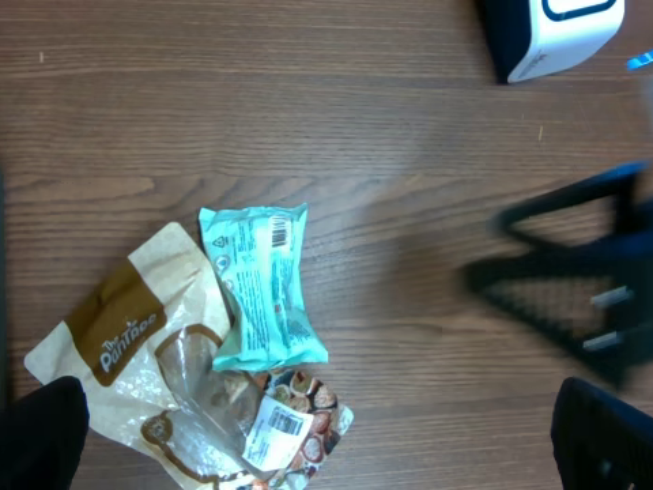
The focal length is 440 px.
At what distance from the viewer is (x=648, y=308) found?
18.0 centimetres

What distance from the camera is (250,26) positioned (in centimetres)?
37.2

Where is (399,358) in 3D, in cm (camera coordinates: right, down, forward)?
(6.1, 9.6, 37.3)

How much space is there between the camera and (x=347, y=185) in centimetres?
37.7

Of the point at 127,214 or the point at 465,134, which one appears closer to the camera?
the point at 127,214

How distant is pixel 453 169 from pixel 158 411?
0.31m

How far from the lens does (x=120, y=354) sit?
11.85 inches

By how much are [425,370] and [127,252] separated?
26.2 cm

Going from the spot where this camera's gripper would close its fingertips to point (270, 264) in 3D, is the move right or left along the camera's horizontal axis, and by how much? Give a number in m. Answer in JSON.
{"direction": "left", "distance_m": 0.039}

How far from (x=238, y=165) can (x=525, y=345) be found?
29.5cm

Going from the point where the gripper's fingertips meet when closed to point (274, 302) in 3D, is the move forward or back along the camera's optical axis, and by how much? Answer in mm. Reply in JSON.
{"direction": "forward", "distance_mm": 231}

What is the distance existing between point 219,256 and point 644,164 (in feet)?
1.35

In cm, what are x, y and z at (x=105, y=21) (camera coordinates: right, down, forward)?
(-17.9, -18.1, 35.0)

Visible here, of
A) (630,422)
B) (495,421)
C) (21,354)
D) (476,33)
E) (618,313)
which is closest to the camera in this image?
(630,422)

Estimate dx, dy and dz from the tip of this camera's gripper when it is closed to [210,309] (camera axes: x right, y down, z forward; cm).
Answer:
(-8.0, 1.3, 22.2)

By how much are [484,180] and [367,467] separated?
0.876 feet

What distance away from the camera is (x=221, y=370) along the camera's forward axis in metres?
0.32

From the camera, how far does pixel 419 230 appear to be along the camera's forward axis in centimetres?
38.5

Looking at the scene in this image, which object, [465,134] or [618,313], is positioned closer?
[618,313]

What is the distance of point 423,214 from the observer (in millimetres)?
387

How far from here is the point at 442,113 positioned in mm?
398

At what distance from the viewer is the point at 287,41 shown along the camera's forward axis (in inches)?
14.85

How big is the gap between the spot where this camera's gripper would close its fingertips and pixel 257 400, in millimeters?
242

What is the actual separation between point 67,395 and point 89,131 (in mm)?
313

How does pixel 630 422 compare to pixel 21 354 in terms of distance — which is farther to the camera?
pixel 21 354

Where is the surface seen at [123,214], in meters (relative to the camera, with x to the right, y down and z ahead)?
(-0.160, -0.024, 0.341)

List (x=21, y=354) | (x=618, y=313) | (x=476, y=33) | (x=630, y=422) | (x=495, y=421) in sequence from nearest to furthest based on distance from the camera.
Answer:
(x=630, y=422)
(x=618, y=313)
(x=21, y=354)
(x=495, y=421)
(x=476, y=33)
